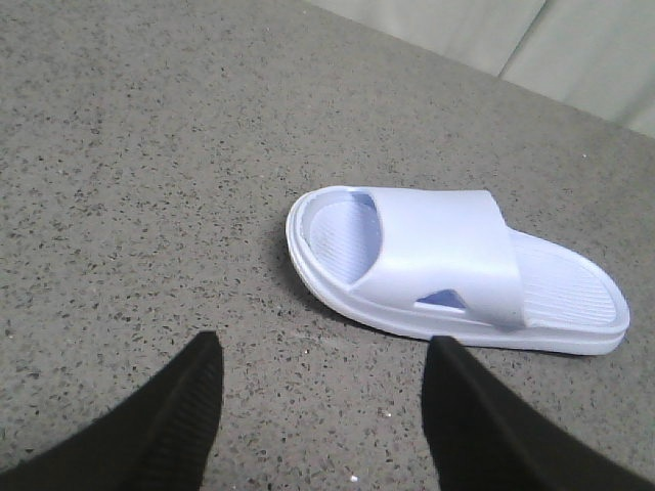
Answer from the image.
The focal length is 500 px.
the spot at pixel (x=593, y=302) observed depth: 33.4 cm
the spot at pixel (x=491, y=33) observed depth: 55.4 cm
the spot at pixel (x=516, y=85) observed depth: 59.2 cm
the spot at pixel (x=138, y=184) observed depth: 28.9 cm
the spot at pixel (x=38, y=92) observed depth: 30.6 cm
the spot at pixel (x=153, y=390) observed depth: 8.4 cm
